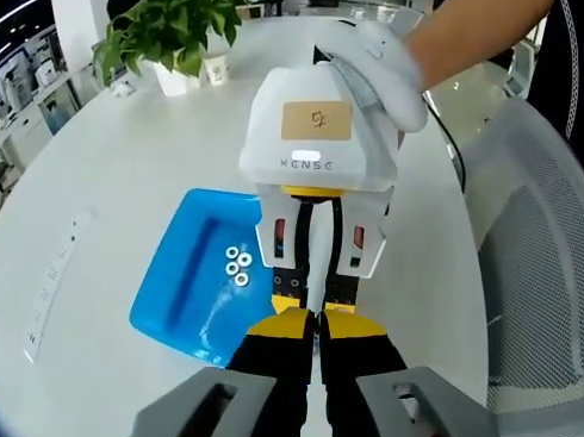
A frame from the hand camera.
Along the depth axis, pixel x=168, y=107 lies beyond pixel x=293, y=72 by 42.6 cm.
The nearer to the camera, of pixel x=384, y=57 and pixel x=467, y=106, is pixel x=384, y=57.
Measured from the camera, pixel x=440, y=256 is 25.5 cm away.
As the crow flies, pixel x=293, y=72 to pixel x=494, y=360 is 33.7 cm.
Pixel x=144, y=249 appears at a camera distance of 28.8 cm.
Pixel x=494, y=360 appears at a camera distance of 18.4 cm.
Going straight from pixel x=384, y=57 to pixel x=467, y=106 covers 258.6 cm.
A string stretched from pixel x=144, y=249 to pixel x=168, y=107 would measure 39.7 cm.
